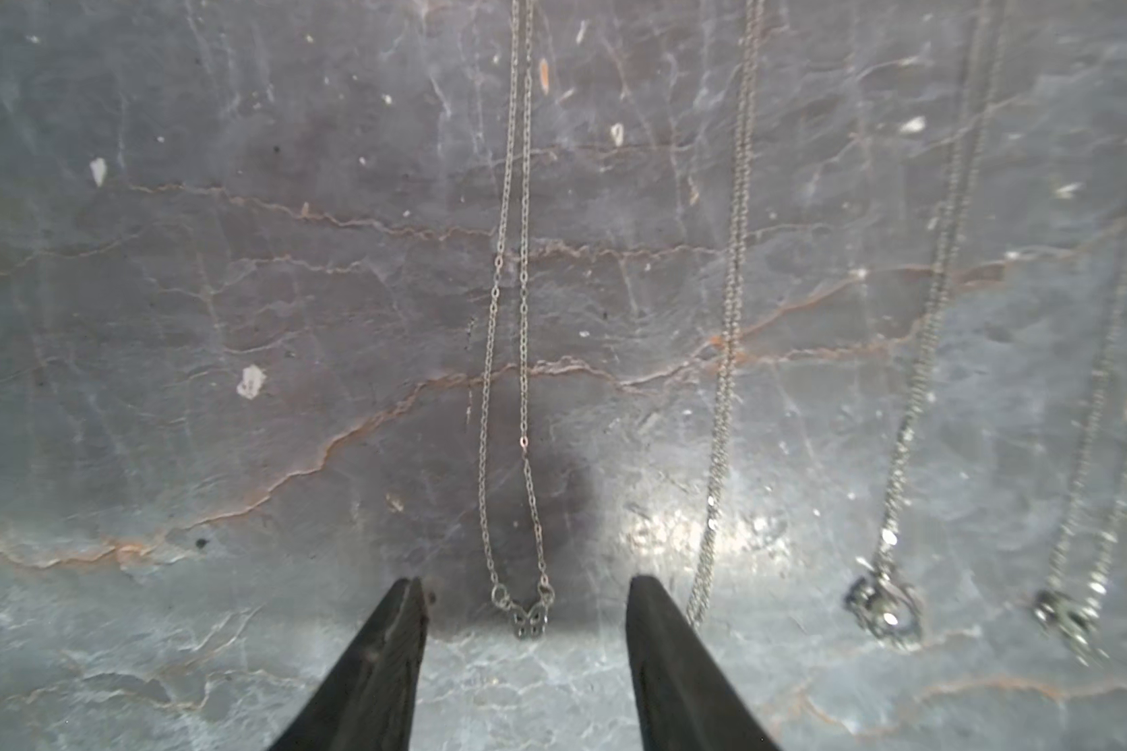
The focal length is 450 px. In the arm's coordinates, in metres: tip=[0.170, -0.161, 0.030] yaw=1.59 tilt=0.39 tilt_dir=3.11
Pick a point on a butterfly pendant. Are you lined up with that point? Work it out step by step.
Butterfly pendant: at (525, 619)
Spot straight below the gripper: (513, 552)
Offset right in the image: about 0.004 m
Offset up in the image: about -0.018 m
Image right, in the arm's axes = (cos(yaw), sin(yaw)) = (cos(1.59), sin(1.59)) = (-0.019, 1.000)
Image up, in the arm's axes = (-sin(yaw), cos(yaw)) = (-1.000, -0.019)
Move = offset right * image right + offset up * image up = 0.004 * (-0.019, 1.000) + (-0.018) * (-1.000, -0.019) = (0.018, 0.004) m
Target = tip + move = (0.170, -0.161) + (0.018, 0.004) = (0.188, -0.157) m
Length of the move = sqrt(0.018^2 + 0.004^2) = 0.018 m
Lined up (within 0.02 m)? 0.018 < 0.02, so yes
